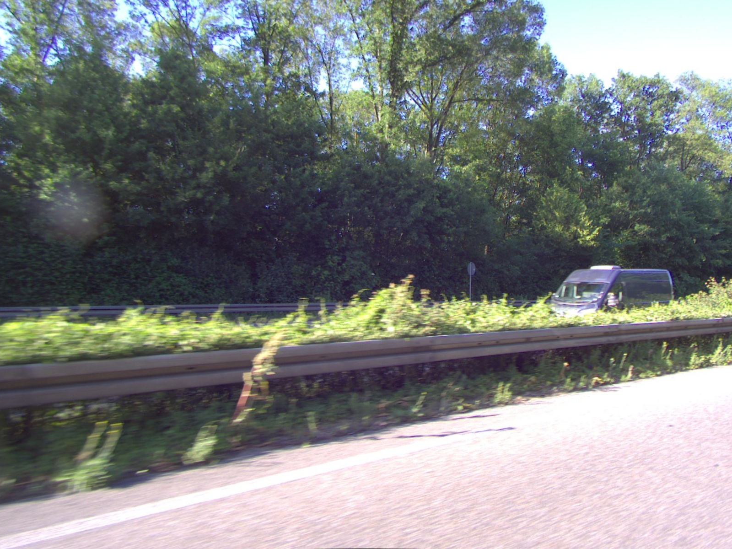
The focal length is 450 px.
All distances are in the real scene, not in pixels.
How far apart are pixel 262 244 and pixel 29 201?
30.7 ft

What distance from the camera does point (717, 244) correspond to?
4156cm

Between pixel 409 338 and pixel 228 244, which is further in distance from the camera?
pixel 228 244

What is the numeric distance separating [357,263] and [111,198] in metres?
11.8

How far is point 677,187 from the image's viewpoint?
44.3 m

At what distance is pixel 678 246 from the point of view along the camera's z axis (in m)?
40.1

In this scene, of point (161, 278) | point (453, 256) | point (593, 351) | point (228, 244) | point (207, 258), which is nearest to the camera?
point (593, 351)

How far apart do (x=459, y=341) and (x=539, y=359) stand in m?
1.62

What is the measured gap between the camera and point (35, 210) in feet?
56.4

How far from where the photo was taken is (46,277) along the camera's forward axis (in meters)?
17.2

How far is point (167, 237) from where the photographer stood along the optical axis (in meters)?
19.9

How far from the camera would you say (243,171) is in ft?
65.9

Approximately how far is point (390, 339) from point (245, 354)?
1.73 meters

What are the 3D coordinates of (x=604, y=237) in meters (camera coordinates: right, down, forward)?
(19.90, -2.93, 37.39)

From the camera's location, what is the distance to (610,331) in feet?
25.1

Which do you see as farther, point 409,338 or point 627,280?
point 627,280

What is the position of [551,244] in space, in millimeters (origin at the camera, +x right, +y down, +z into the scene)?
(13691, -2072, 33061)

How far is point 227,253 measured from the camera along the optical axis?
21580mm

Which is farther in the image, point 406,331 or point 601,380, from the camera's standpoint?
point 601,380

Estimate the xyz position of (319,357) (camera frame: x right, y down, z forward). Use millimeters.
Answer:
(-490, 845, 4767)

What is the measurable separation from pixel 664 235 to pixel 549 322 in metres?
41.1

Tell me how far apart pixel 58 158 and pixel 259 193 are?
7.81 metres

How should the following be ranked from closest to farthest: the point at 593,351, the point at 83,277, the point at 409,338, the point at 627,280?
the point at 409,338 → the point at 593,351 → the point at 627,280 → the point at 83,277
